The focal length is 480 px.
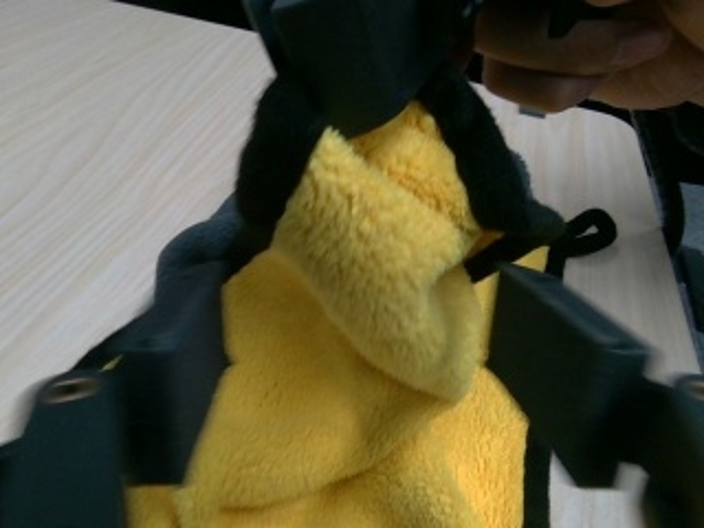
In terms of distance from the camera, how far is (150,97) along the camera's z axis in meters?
0.345

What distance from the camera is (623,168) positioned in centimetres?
35.9

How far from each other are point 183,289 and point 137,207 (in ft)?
0.643

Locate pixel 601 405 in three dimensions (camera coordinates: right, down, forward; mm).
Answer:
(37, 21, 73)

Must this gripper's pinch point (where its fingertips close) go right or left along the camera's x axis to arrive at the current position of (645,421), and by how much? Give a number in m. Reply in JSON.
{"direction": "right", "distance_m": 0.041}

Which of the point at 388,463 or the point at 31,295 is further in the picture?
the point at 31,295

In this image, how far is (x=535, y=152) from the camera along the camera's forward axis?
35.8 cm

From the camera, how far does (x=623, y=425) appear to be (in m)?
0.074

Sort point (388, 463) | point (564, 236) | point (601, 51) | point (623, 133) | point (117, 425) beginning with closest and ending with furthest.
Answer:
1. point (117, 425)
2. point (601, 51)
3. point (388, 463)
4. point (564, 236)
5. point (623, 133)

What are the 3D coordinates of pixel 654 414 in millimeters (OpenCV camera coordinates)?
(43, 21, 70)

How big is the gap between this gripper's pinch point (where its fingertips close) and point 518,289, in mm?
37

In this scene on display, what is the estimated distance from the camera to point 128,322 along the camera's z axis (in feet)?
0.678

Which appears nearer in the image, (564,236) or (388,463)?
(388,463)

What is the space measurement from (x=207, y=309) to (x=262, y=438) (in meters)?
0.088

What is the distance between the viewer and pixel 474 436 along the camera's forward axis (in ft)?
0.627

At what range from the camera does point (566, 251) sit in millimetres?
286

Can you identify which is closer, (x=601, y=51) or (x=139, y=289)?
(x=601, y=51)

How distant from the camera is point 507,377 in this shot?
9.7 centimetres

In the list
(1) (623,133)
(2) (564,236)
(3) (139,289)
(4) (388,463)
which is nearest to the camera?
(4) (388,463)

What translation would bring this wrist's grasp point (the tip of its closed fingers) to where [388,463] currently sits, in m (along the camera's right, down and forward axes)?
(0.011, 0.062, 0.053)

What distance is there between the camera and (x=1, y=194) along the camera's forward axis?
25.0 cm

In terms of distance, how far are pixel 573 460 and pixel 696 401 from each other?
0.020 meters

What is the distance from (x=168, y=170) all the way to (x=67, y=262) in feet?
0.294

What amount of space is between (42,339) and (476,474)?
0.184 metres

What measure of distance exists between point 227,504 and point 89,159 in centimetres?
23.0

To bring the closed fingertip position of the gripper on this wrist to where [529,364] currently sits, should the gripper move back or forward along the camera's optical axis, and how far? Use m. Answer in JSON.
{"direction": "back", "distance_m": 0.025}

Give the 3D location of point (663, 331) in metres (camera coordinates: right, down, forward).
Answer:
(0.155, 0.034, 0.249)
